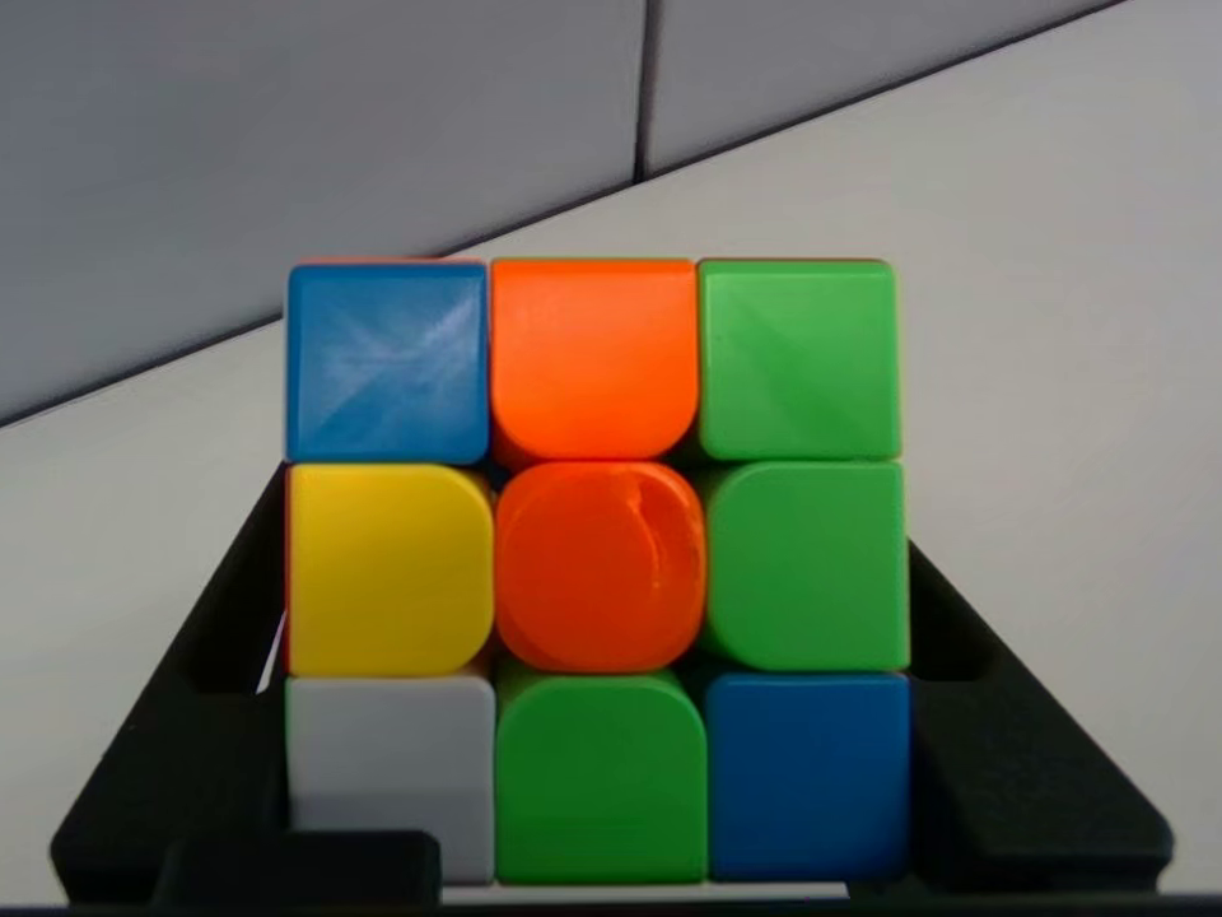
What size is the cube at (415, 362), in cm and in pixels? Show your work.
Physical size ~ 1.9 cm
Endpoints: (288, 362), (486, 362)
Size in pixels = 486 - 288 = 198 px
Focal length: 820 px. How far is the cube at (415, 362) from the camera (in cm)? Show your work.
Depth = focal length * physical size / size in pixels = 820 * 1.9 / 198 = 7.9 cm
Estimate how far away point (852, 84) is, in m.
0.225
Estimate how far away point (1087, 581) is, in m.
0.196
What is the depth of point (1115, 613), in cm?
19.4
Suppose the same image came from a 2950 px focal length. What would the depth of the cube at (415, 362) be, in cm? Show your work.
Depth = focal length * physical size / size in pixels = 2950 * 1.9 / 198 = 28.3 cm
